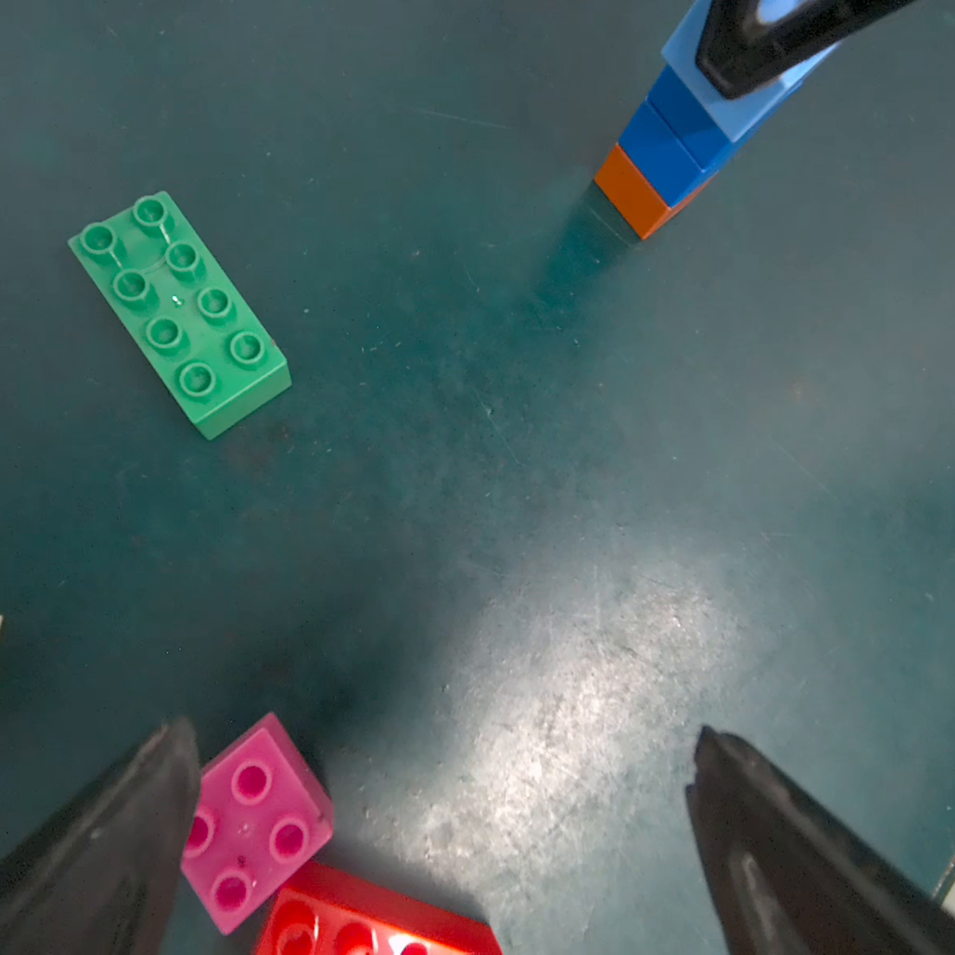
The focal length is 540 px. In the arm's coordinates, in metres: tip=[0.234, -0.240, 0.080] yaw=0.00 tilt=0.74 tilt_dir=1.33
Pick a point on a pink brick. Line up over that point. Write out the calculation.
Pink brick: at (265, 807)
Going straight down, the gripper lands at: (402, 703)
Offset right in the picture ≈ -0.036 m
Offset up in the picture ≈ -0.019 m
Picture right, in the arm's axes = (cos(yaw), sin(yaw)) = (cos(0.00), sin(0.00)) = (1.000, 0.000)
Picture up, in the arm's axes = (-sin(yaw), cos(yaw)) = (0.000, 1.000)
Move = offset right * picture right + offset up * picture up = -0.036 * (1.000, 0.000) + (-0.019) * (0.000, 1.000) = (-0.036, -0.019) m
Goal = tip + move = (0.234, -0.240) + (-0.036, -0.019) = (0.198, -0.259) m
Distance to move = sqrt((-0.036)^2 + (-0.019)^2) = 0.041 m
Already lined up (within 0.02 m)? 0.041 >= 0.02, so no
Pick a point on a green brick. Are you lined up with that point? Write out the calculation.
Green brick: at (196, 329)
Going straight down, the gripper lands at: (402, 703)
Offset right in the picture ≈ -0.063 m
Offset up in the picture ≈ 0.100 m
Picture right, in the arm's axes = (cos(yaw), sin(yaw)) = (cos(0.00), sin(0.00)) = (1.000, 0.000)
Picture up, in the arm's axes = (-sin(yaw), cos(yaw)) = (0.000, 1.000)
Move = offset right * picture right + offset up * picture up = -0.063 * (1.000, 0.000) + 0.100 * (0.000, 1.000) = (-0.063, 0.100) m
Goal = tip + move = (0.234, -0.240) + (-0.063, 0.100) = (0.171, -0.140) m
Distance to move = sqrt((-0.063)^2 + 0.100^2) = 0.118 m
Lined up (within 0.02 m)? 0.118 >= 0.02, so no
